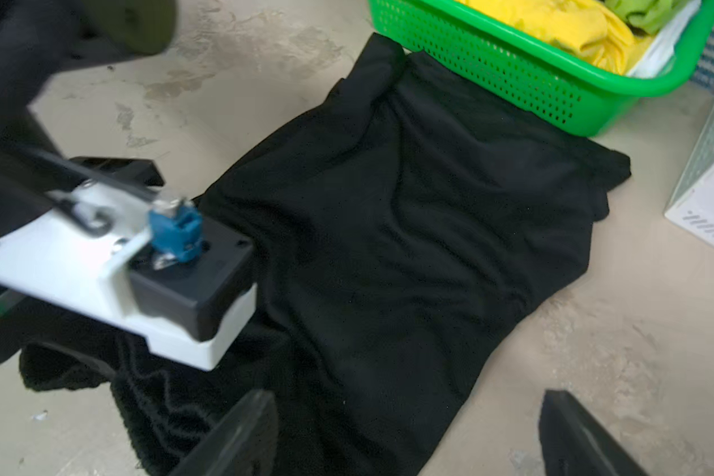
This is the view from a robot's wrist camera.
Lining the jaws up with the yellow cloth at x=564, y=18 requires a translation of 5 inches right and 3 inches up.
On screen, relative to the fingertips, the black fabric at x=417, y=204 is higher.
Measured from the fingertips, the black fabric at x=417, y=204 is 10 inches away.
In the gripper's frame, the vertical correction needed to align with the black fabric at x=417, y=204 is 3 inches down.
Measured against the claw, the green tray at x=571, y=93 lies right.
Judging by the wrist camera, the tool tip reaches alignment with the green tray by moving up.
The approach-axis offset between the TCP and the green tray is 12 inches.
